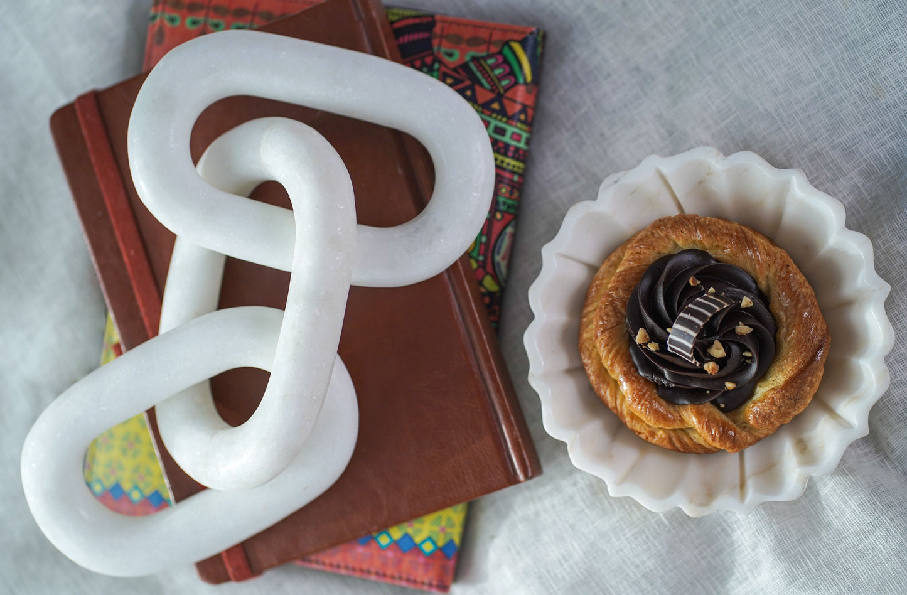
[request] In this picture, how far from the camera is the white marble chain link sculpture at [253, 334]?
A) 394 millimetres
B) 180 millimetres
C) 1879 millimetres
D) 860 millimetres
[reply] A
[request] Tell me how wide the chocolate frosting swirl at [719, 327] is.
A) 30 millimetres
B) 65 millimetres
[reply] B
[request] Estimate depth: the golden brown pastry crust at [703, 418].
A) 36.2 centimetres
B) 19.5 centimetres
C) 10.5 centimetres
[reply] A
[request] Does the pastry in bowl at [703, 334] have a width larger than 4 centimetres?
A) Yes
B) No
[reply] A
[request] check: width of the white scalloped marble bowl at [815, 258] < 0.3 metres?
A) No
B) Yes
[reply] B
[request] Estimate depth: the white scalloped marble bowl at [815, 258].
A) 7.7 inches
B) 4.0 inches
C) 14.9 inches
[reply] C
